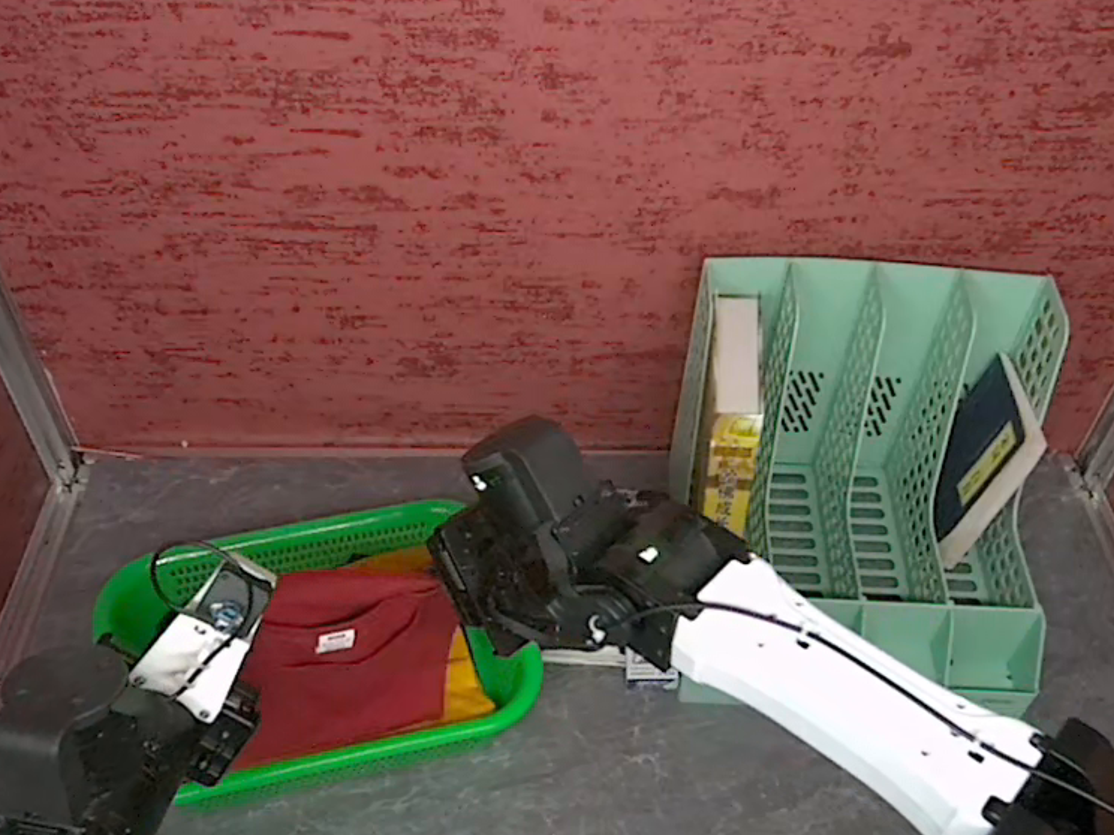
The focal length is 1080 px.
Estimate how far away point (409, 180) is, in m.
0.999
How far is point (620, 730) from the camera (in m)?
1.011
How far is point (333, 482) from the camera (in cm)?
121.0
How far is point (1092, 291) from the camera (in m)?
1.099
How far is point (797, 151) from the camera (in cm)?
97.6
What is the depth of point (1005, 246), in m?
1.059
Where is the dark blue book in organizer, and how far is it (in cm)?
(993, 440), 104.7 cm
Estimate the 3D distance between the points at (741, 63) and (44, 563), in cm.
86.4
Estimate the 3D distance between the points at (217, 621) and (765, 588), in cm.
28.7
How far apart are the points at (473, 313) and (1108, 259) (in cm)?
63.4
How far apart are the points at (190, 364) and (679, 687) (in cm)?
62.8
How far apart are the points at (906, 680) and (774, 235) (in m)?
0.630
